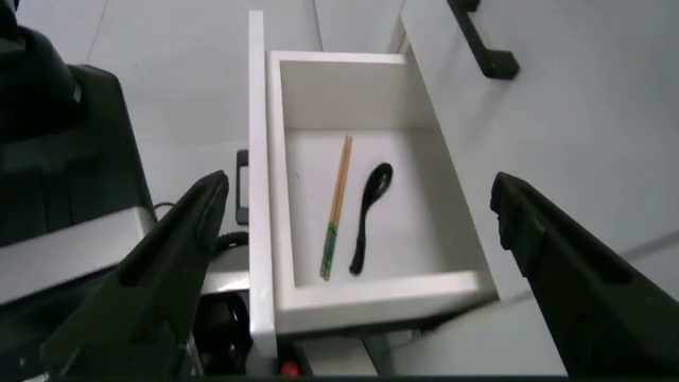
I'd like the distance from the camera to the open drawer at (261, 191).
Around 301 mm.
How far is the surface at (70, 304) from me, looking through this camera?
300 mm from the camera.
How far is the surface at (453, 98) away from the open drawer at (261, 191)?
~204 mm
